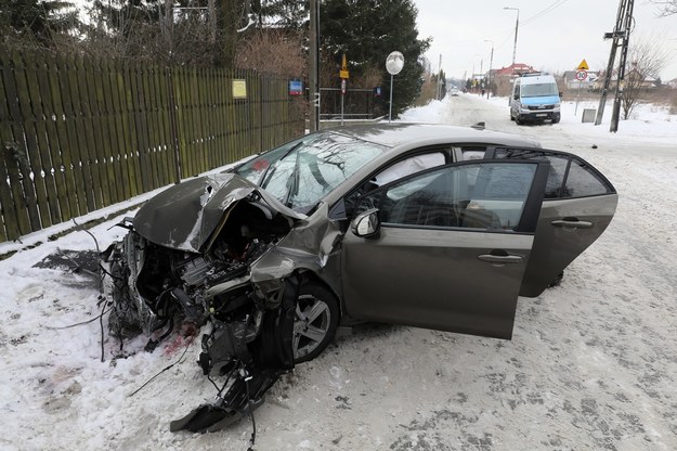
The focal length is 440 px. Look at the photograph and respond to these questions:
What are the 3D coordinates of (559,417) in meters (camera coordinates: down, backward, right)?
(1.19, -2.76, 1.37)

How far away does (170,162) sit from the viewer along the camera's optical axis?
7656 millimetres

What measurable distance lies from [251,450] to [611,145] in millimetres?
17959

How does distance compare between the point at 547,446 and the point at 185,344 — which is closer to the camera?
the point at 547,446

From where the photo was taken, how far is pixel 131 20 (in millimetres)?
14367

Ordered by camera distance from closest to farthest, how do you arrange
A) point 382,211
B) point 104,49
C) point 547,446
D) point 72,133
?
point 547,446, point 382,211, point 72,133, point 104,49

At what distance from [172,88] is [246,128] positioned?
10.6ft

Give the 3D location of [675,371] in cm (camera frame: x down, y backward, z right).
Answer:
(105, -320, 243)

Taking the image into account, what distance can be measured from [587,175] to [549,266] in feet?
3.19

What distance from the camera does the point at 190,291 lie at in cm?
300

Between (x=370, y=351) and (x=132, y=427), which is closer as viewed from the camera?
(x=132, y=427)

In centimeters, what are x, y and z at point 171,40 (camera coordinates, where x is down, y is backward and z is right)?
(-482, -1160, -435)

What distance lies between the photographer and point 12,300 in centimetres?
381

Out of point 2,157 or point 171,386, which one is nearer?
point 171,386

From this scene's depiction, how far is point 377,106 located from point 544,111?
9039mm

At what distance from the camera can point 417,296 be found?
9.90 ft

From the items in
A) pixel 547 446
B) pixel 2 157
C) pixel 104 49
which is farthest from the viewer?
pixel 104 49

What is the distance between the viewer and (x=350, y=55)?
2128cm

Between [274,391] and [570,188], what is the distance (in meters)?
2.94

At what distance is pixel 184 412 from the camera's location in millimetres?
2697

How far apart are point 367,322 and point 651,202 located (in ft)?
23.0

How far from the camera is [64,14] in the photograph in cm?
1745

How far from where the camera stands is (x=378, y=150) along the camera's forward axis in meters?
3.50
